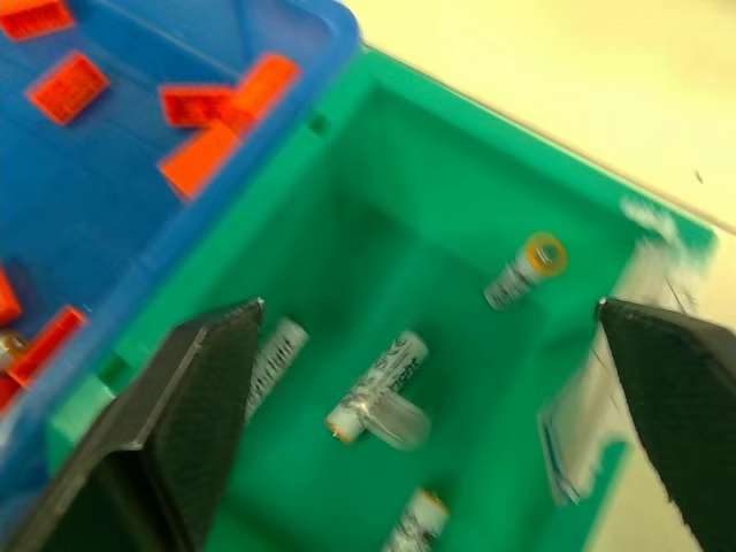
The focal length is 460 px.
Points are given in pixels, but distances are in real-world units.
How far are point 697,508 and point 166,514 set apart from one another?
3.17 inches

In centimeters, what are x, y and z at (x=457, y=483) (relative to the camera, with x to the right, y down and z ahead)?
(4.1, 8.9, 19.4)

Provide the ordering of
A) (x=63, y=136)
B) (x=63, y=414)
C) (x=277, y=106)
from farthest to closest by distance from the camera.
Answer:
(x=63, y=136) → (x=277, y=106) → (x=63, y=414)

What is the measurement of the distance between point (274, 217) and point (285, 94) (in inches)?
2.12

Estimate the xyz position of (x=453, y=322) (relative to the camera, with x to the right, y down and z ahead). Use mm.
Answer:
(44, 23, 220)

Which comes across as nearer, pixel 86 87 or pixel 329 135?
pixel 329 135

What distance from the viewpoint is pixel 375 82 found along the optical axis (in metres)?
0.16

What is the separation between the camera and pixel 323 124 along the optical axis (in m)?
0.15

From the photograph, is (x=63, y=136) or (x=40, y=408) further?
(x=63, y=136)

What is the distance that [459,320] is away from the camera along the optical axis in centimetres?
22.0

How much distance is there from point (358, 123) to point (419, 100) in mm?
23

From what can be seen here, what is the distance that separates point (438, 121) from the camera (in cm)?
15.8

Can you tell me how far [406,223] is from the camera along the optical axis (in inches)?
9.09

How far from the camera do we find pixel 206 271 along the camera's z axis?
0.435 feet

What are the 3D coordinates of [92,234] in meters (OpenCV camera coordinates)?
(-0.132, -0.020, 0.220)

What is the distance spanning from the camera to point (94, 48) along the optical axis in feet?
0.83

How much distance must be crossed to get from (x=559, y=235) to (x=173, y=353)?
0.14 m

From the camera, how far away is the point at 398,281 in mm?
225

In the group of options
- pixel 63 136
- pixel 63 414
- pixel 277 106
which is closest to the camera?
pixel 63 414

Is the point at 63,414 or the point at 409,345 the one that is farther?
the point at 409,345

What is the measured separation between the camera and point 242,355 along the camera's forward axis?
86 millimetres

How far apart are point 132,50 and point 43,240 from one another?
0.387ft

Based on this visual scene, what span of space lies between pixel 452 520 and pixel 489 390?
58 mm
